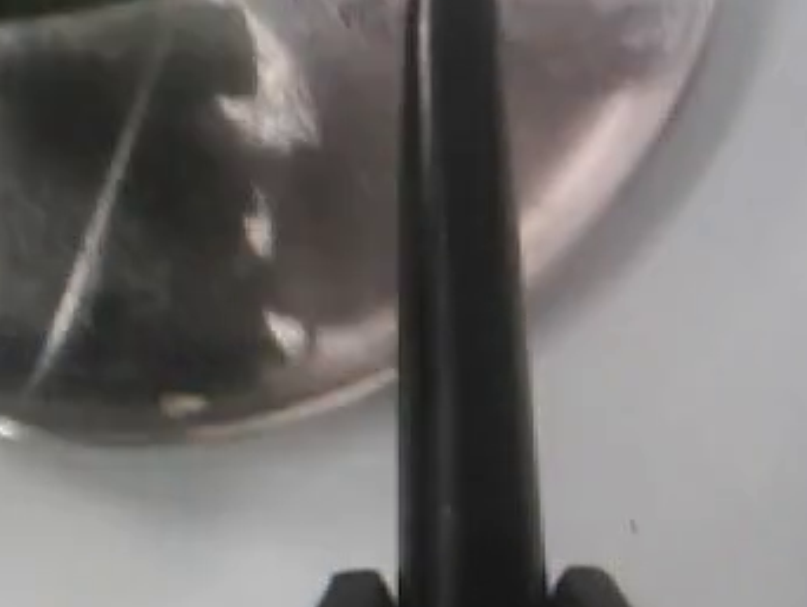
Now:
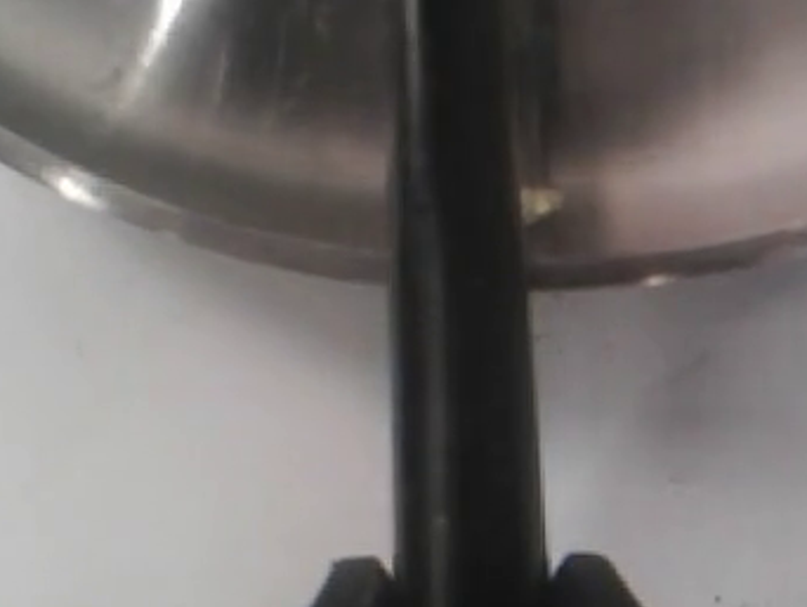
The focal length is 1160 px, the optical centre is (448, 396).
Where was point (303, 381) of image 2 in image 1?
[86, 514]
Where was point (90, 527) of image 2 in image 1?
out of view
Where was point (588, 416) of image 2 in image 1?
[241, 521]
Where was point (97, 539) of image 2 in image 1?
out of view
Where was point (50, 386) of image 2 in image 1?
out of view
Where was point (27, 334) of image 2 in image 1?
out of view
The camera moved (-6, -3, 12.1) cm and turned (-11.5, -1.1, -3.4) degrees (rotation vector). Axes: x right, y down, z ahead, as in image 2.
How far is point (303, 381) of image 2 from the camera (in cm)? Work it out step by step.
Same point in image 1: (86, 514)
Lens distortion: small
Without the rotation = (86, 514) rotated by (11.5, 1.1, 3.4) degrees = (110, 260)
Parallax in x = 110 - 303 = -193 px
Pixels from centre = 110 - 448 = -338 px
Depth = (focal length * move right - pixels from centre * move ahead) / parallax = (1160 * (-6) - (-338) * 12.1) / (-193) = (-6960 - (-4089.8)) / (-193) = -2870.2 / (-193) = 14.9 cm
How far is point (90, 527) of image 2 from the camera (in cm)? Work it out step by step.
Same point in image 1: out of view, so can't triangulate
Estimated depth: about 16.0 cm
